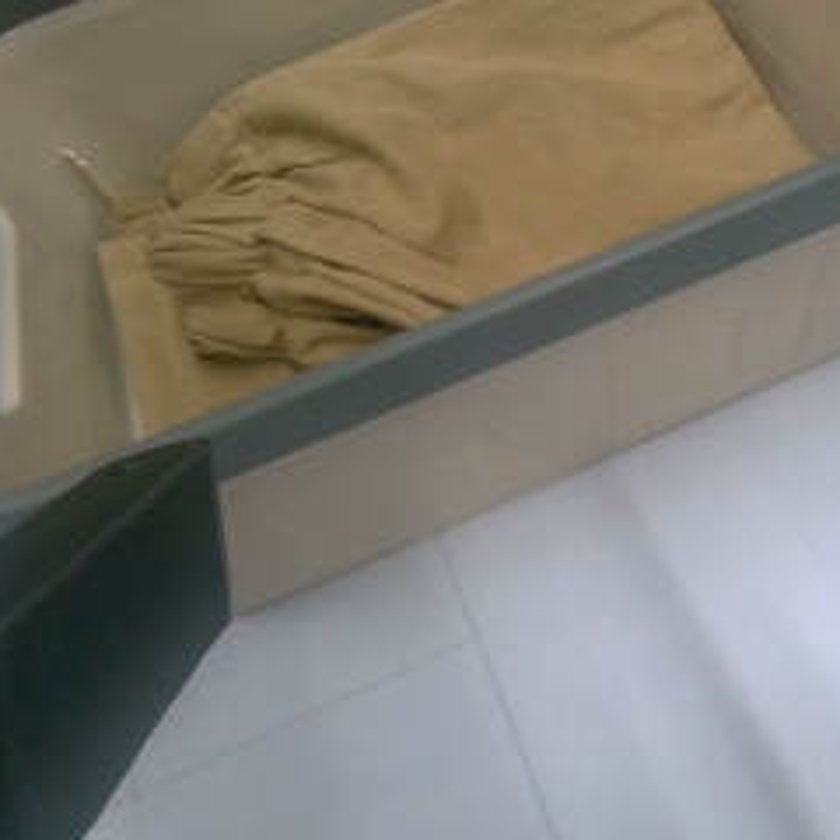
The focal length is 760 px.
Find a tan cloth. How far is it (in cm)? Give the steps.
Pixel: (442, 159)
Edge pixels: (154, 277), (730, 39)
Size in the image = sqrt((730 - 154)^2 + (277 - 39)^2) = 623 px
Physical size ≈ 20.5 cm
Depth = focal length * physical size / size in the image = 760 * 20.5 / 623 = 25.0 cm
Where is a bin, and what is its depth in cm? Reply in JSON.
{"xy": [565, 369], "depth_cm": 16.0}
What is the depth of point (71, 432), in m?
0.204
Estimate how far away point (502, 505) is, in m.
0.210
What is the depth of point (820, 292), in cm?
17.8
